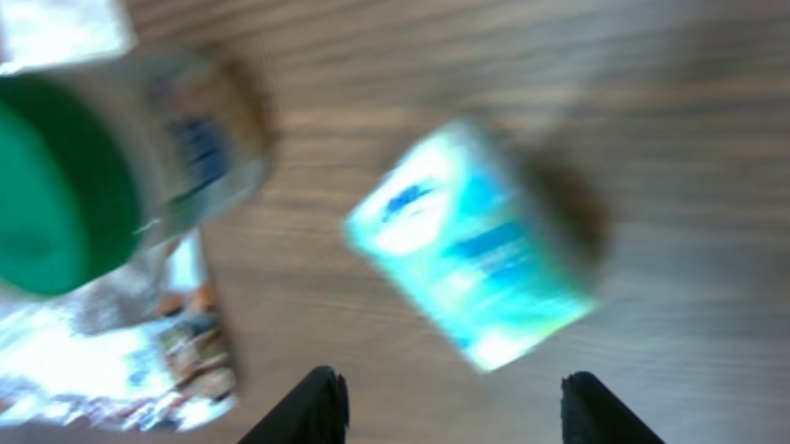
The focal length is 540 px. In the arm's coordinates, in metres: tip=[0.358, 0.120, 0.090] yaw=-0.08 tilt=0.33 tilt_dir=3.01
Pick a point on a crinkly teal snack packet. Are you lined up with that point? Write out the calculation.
Crinkly teal snack packet: at (456, 226)
Going straight down, the gripper lands at: (562, 194)
Offset right in the picture ≈ -0.026 m
Offset up in the picture ≈ -0.001 m
Picture right, in the arm's axes = (cos(yaw), sin(yaw)) = (cos(-0.08), sin(-0.08)) = (0.997, -0.080)
Picture up, in the arm's axes = (-sin(yaw), cos(yaw)) = (0.080, 0.997)
Move = offset right × picture right + offset up × picture up = -0.026 × (0.997, -0.080) + (-0.001) × (0.080, 0.997) = (-0.026, 0.001) m
Goal = tip + move = (0.358, 0.120) + (-0.026, 0.001) = (0.332, 0.121) m
Distance to move = √((-0.026)² + 0.001²) = 0.026 m
Lined up (within 0.02 m)? 0.026 ≥ 0.02, so no
